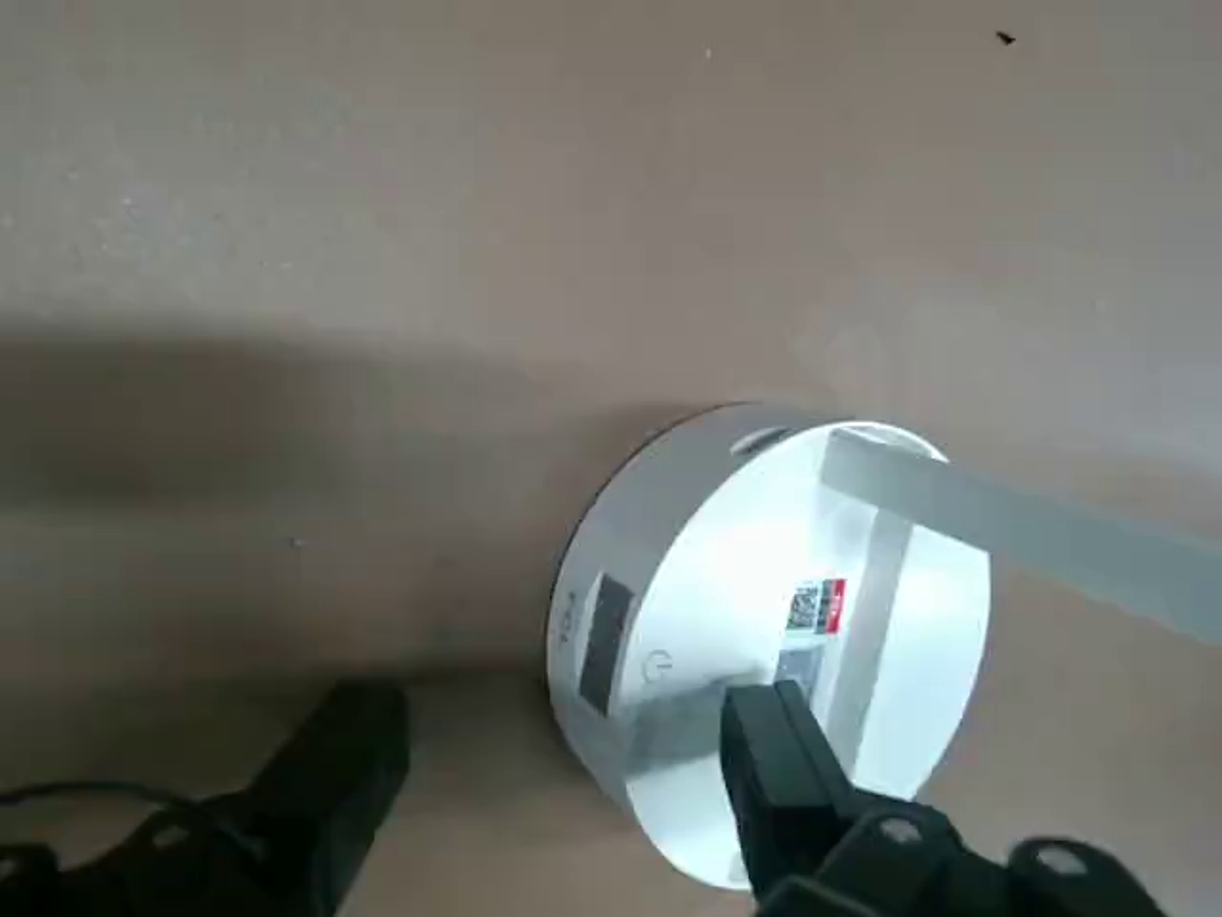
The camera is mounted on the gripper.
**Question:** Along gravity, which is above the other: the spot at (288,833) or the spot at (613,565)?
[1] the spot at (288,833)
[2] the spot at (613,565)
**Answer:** [1] the spot at (288,833)

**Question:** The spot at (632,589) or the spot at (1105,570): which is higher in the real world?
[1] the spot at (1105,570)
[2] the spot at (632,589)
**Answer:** [1] the spot at (1105,570)

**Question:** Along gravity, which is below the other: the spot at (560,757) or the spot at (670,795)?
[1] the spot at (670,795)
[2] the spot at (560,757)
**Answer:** [2] the spot at (560,757)

